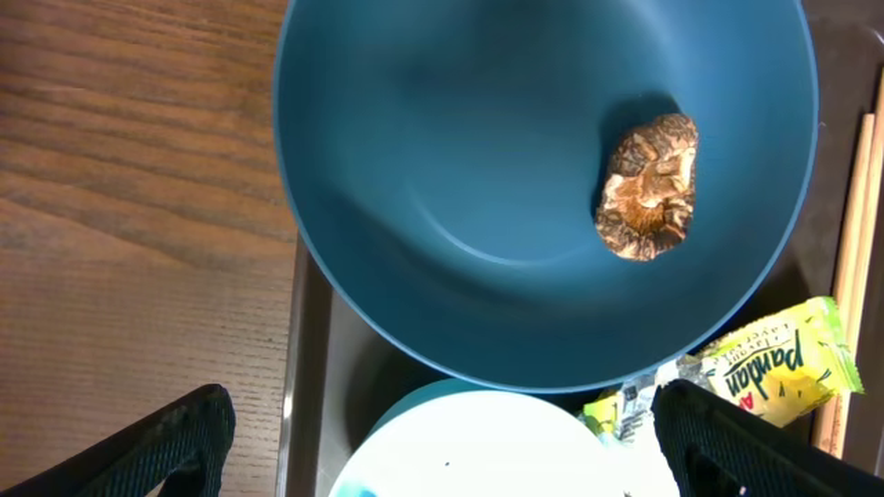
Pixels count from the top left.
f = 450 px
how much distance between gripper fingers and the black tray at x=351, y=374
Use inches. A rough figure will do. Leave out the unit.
5
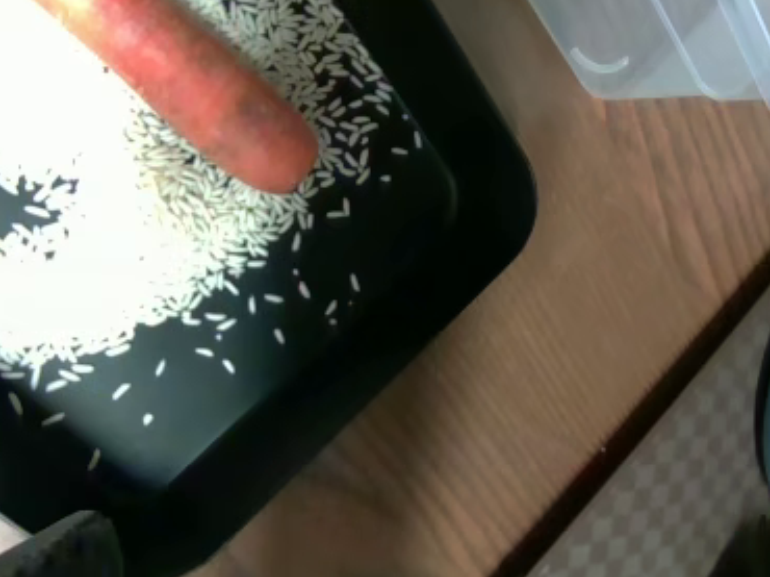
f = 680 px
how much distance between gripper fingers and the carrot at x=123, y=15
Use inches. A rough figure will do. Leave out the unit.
6
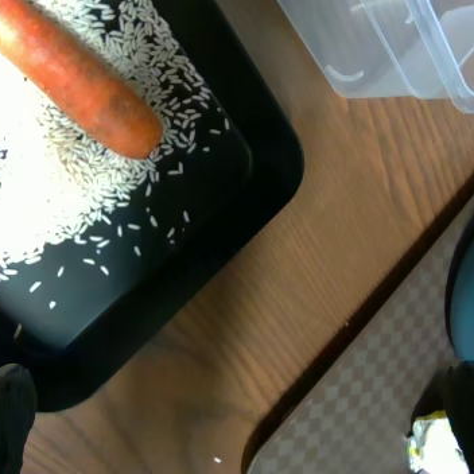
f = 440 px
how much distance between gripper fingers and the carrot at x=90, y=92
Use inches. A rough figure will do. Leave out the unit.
6
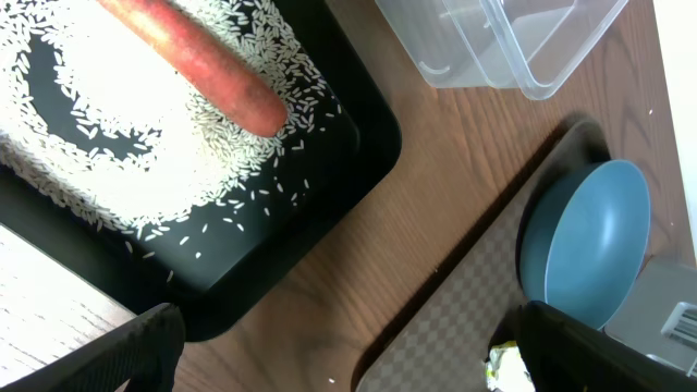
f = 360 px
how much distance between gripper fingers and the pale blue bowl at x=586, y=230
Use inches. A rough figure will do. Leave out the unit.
17
